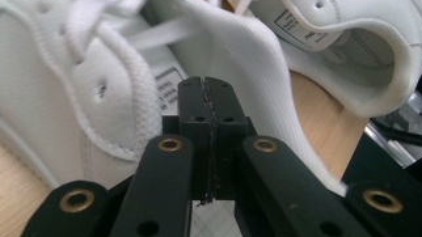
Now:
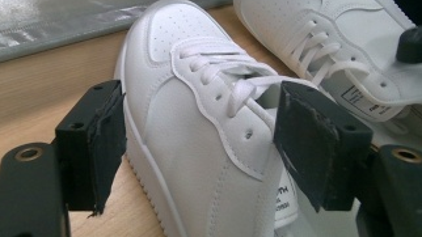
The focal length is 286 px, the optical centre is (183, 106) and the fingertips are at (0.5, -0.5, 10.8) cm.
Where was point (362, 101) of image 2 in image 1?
[297, 27]
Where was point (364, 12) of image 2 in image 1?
out of view
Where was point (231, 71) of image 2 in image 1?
out of view
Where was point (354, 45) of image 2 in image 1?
out of view
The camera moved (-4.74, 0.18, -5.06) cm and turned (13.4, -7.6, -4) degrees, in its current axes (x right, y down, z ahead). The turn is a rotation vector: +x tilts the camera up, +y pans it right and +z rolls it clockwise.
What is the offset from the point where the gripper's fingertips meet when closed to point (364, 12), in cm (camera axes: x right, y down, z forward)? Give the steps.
In image 1: out of view, so can't triangulate
Depth ≈ 25.2 cm
Right of the camera ≈ 16.2 cm
Down from the camera ≈ -8.4 cm
From the fingertips = (right, down, depth) - fingertips = (16.2, -8.4, 25.2) - (0.5, -0.5, 10.8) = (15.7, -7.9, 14.4) cm
If I closed now, would that point be between the fingertips? no
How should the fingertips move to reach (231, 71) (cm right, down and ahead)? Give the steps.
In image 1: out of view, so can't triangulate
Depth ≈ 16.5 cm
Right of the camera = (x - centre x) · depth / focal length = (231 - 183) · 16.5 / 286 = 2.8 cm
Down from the camera = (y - centre y) · depth / focal length = (71 - 106) · 16.5 / 286 = -2.0 cm
From the fingertips = (right, down, depth) - fingertips = (2.8, -2.0, 16.5) - (0.5, -0.5, 10.8) = (2.3, -1.5, 5.7) cm
If I closed now, would that point be between the fingertips? no
